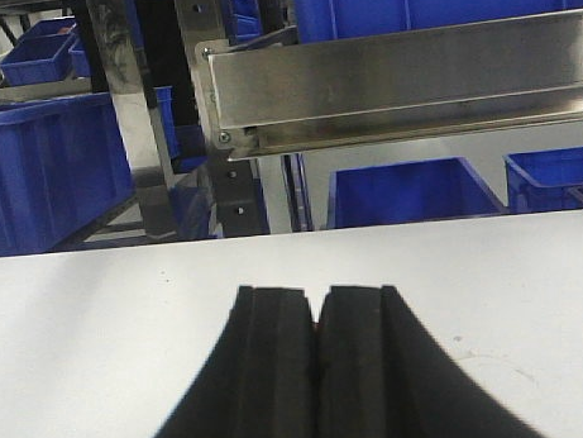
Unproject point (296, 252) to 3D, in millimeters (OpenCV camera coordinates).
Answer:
(5, 30, 572)

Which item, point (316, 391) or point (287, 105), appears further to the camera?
point (287, 105)

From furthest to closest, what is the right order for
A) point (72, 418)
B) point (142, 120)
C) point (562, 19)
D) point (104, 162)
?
point (104, 162) > point (142, 120) > point (562, 19) > point (72, 418)

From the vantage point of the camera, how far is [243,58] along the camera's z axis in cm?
56.3

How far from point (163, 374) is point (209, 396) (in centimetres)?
37.7

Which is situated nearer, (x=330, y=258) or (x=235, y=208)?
(x=330, y=258)

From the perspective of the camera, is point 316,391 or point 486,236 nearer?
point 316,391

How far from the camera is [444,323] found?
447 mm

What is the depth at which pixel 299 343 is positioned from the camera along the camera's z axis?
9.7 centimetres

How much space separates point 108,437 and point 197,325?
11.2cm

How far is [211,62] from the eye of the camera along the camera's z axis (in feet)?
1.866

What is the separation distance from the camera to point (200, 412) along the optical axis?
83 millimetres

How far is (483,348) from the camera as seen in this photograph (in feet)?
1.364

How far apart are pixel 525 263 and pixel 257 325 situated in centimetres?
44.8

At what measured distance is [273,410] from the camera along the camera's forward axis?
0.083m

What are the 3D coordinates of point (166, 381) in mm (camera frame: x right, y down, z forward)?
(-84, 109, 439)

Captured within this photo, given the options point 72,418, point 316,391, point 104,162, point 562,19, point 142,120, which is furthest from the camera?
point 104,162

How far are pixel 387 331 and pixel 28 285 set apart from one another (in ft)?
1.850

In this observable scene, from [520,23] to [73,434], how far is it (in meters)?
0.467

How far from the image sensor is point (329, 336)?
99 mm

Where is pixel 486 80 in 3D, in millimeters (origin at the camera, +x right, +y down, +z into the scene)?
(176, -125, 550)

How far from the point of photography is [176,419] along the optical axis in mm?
83
